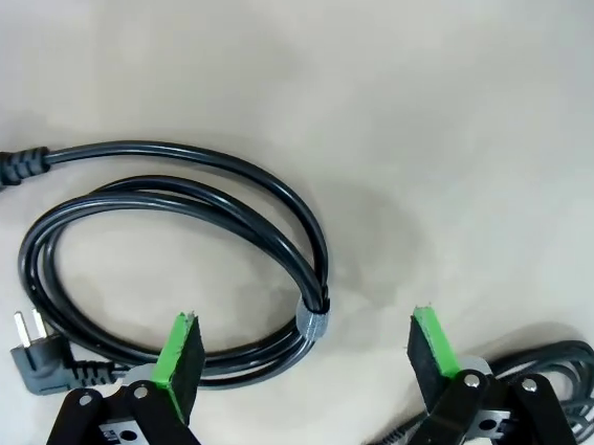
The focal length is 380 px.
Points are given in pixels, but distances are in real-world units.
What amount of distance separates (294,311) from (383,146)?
82 millimetres

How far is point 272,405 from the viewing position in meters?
0.189

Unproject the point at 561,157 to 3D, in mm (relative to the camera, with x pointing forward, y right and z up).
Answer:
(140, 118, 29)

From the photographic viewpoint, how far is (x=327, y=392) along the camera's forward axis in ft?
0.605

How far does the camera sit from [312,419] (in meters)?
0.192

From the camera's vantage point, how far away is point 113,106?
0.139m

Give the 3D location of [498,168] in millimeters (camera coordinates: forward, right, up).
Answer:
(143, 84, 23)

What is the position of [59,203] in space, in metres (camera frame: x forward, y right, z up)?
(0.154, -0.112, 0.009)

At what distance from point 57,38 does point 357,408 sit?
0.776 feet

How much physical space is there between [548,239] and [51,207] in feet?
0.776

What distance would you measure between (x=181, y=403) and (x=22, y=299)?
13.9 cm

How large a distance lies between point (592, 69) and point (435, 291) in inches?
5.10

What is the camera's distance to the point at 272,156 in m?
0.145

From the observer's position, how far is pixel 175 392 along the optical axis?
10.3 cm

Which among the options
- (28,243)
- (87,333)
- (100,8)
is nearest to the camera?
(100,8)

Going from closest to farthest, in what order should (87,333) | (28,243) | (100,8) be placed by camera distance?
(100,8), (28,243), (87,333)

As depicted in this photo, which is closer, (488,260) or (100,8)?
(100,8)

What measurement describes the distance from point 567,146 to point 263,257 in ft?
0.477

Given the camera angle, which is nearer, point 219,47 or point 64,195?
point 219,47

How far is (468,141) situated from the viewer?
0.140 metres

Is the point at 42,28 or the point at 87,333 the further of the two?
the point at 87,333

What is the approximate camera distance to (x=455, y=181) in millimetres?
146

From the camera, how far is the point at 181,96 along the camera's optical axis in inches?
5.42
